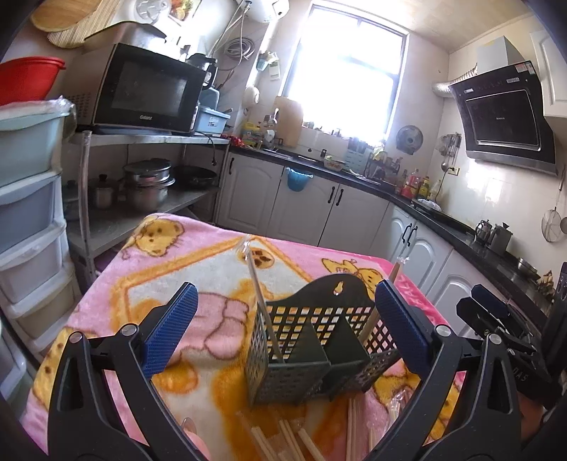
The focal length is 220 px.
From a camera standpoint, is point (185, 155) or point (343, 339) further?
point (185, 155)

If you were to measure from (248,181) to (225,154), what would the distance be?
0.261 m

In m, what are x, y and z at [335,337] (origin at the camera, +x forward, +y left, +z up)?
(0.243, -0.065, -0.138)

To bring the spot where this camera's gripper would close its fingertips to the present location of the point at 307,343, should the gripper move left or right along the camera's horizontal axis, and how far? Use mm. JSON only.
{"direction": "right", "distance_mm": 28}

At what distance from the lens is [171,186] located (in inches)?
47.46

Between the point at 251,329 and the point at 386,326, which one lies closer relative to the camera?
the point at 386,326

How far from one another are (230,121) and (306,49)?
118.0 centimetres

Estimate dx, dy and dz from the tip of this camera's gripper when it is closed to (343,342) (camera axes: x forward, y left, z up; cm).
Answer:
(9.6, -7.3, -10.3)

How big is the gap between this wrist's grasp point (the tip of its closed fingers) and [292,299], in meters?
0.099

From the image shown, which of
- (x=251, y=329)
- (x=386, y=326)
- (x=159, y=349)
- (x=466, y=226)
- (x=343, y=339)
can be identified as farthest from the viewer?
(x=466, y=226)

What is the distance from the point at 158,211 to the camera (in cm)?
88.6

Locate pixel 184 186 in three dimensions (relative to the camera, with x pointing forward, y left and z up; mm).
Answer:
(1286, 628, 253)

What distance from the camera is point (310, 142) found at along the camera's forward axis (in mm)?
1954

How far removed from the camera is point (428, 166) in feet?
5.944

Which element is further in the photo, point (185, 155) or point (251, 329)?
point (185, 155)

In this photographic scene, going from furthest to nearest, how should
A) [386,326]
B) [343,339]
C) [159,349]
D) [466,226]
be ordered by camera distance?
[466,226]
[343,339]
[386,326]
[159,349]

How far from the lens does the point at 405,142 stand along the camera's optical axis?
178.1 cm

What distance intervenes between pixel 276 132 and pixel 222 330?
187.4 cm

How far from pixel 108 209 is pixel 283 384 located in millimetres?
979

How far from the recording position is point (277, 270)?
19.31 inches

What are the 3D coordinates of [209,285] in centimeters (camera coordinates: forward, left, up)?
(37.9, 13.6, -10.9)

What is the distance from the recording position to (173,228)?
513mm

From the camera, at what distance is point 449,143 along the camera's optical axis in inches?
58.92

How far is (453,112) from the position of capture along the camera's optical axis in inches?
56.30

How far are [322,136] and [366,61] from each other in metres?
1.042

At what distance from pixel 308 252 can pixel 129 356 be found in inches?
23.08

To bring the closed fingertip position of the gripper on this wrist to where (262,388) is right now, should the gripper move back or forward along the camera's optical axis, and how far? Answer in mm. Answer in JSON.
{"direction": "forward", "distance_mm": 42}
